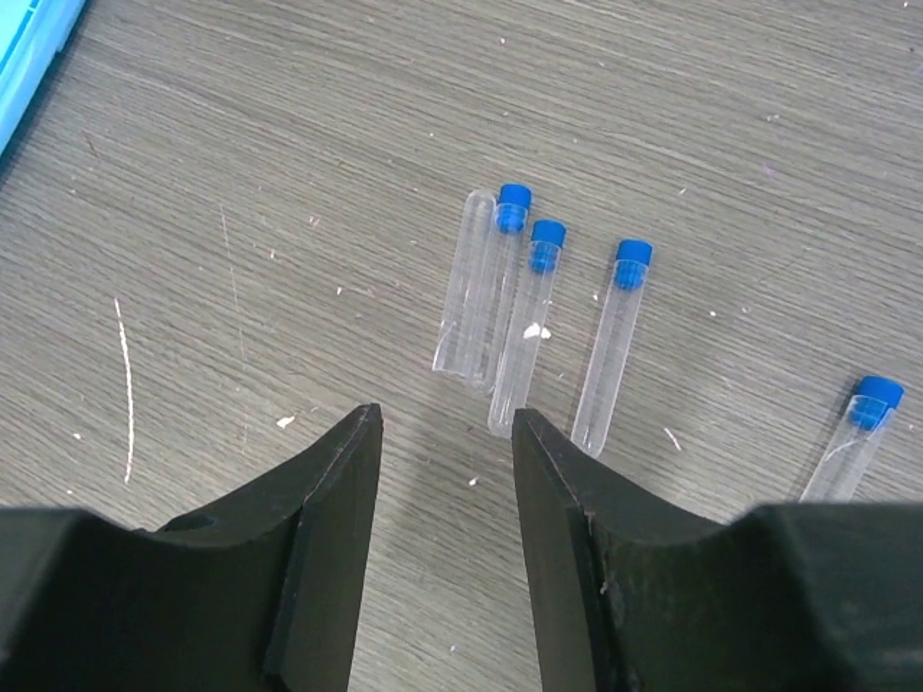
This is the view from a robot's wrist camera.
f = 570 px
The lateral correction needed for the blue tray at (36, 28) is to the left.
The gripper's remaining advance to be level with the blue tray at (36, 28) is twenty centimetres.
